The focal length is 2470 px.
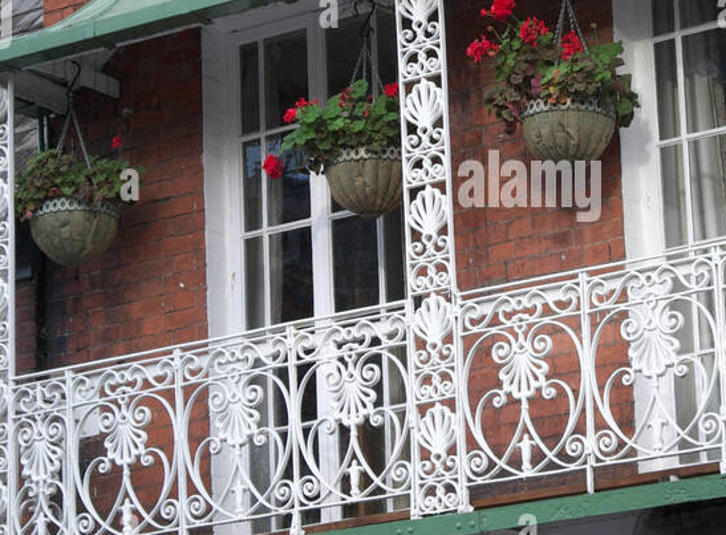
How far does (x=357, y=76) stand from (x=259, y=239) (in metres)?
1.02

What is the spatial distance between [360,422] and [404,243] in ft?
3.70

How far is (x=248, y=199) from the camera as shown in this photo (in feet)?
40.4

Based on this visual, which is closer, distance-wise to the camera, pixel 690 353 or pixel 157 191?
pixel 690 353

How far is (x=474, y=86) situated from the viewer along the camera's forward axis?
11.5 metres

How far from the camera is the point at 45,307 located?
12.7 meters

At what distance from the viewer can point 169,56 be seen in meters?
12.6

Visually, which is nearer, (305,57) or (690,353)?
(690,353)

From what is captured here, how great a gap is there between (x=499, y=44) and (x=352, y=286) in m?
1.62

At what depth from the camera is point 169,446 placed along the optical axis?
11.9m

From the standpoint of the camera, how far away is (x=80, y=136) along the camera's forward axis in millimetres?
12502

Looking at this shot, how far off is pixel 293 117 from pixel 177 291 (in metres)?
1.22

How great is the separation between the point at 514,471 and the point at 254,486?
1594mm

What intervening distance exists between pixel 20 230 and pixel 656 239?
11.7 feet

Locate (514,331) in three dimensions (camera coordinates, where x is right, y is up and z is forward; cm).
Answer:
(64, -27, 1041)

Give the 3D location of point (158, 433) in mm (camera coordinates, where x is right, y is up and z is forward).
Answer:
(-976, -794, 11912)

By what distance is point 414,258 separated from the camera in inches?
419

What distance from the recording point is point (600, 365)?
35.5 ft

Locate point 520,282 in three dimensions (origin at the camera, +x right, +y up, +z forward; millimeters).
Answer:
(671, -62, 10472)

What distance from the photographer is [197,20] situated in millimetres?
11460
